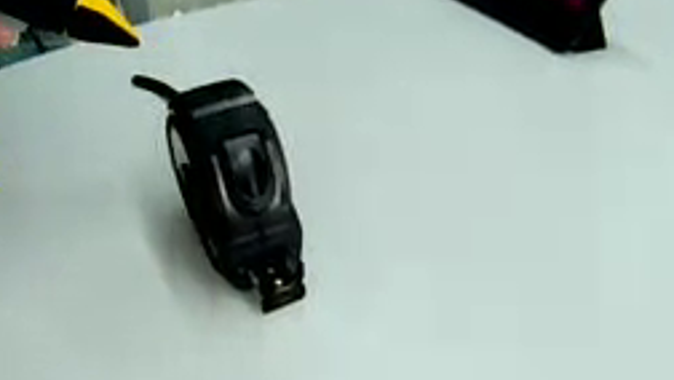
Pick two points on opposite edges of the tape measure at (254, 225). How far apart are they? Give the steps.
True size ~ 11.3 cm
Endpoints: (196, 87), (288, 304)
Size in the image = sqrt((288 - 196)**2 + (304 - 87)**2) = 236 px
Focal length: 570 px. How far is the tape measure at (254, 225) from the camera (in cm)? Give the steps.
Depth = focal length * true size / size in the image = 570 * 11.3 / 236 = 27.3 cm
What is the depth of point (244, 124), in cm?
25.8
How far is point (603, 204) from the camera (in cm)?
31.5
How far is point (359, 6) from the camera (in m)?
0.578
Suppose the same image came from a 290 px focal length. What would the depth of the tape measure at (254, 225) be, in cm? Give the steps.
Depth = focal length * true size / size in the image = 290 * 11.3 / 236 = 13.9 cm
